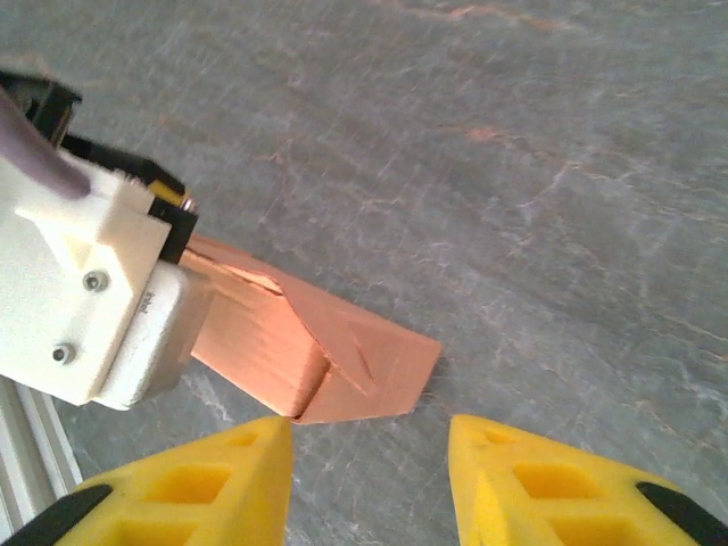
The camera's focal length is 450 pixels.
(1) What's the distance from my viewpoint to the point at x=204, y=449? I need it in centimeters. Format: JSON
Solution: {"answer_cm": 7.5}
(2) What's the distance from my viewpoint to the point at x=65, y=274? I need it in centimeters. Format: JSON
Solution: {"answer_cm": 11.3}
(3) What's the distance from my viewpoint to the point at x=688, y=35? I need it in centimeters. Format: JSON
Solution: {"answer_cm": 29.3}
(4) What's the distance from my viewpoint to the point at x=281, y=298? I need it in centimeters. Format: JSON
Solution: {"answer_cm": 15.3}
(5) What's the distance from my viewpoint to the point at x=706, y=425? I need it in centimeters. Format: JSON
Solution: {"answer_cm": 22.4}
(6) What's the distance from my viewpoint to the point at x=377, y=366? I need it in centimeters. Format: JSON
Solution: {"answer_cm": 18.3}
